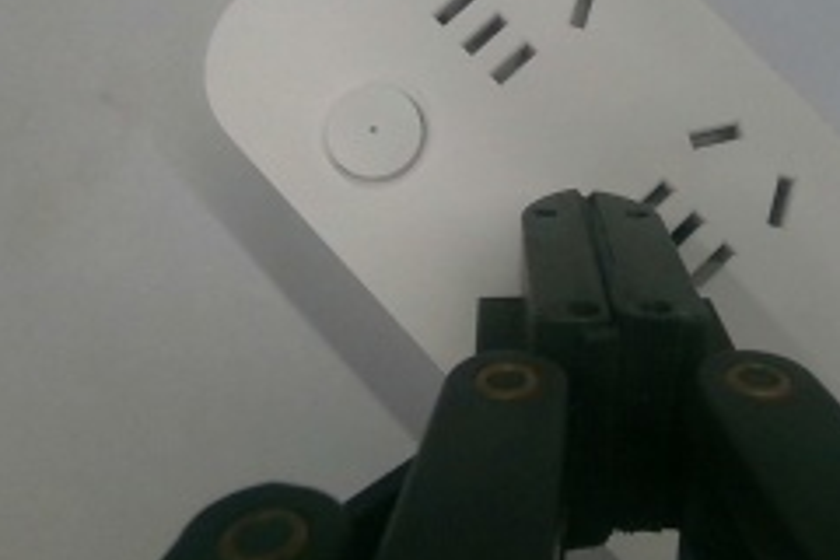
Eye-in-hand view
**Considering the gripper fingers open to 3 cm, is the round button too wide to fit between them? Return JSON.**
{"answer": false}

**The white power strip at 470,61 needs to end up where the round button at 372,124 is; how far left/right, up/down and forward/back should it go by the camera's axes? Use cm. Use signs: + is right and up and forward. Return JSON.**
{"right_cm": -1.4, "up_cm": -1.0, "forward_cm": -0.2}

